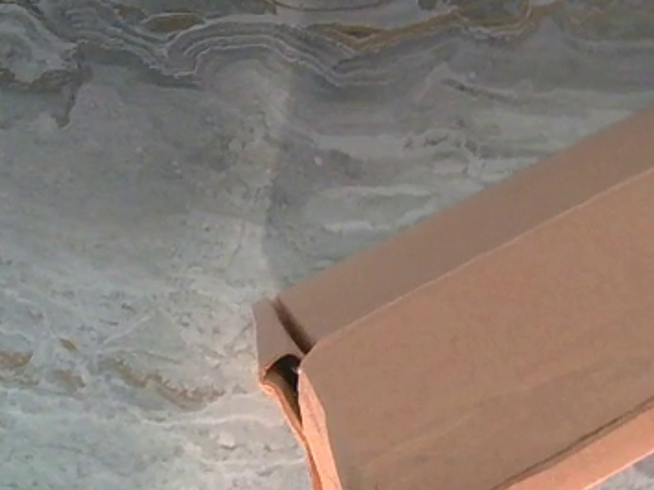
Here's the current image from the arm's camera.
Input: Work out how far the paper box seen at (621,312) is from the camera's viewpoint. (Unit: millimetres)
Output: About 107 millimetres.
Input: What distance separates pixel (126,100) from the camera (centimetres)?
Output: About 20.8 centimetres.
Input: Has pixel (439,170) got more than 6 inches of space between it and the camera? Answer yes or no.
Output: Yes.
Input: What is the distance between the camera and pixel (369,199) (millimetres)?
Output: About 214 millimetres.
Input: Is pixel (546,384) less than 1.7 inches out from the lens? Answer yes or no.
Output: No.
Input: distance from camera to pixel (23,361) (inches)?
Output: About 8.1 inches.
